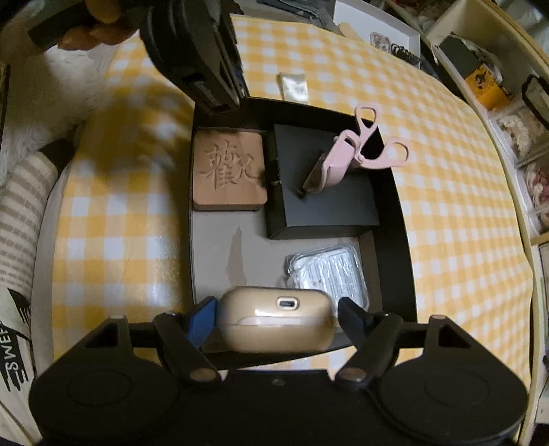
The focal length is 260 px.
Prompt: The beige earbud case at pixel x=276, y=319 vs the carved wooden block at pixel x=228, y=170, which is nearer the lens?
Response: the beige earbud case

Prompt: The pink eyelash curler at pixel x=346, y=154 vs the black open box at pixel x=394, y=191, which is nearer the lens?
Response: the pink eyelash curler

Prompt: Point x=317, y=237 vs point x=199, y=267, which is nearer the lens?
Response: point x=199, y=267

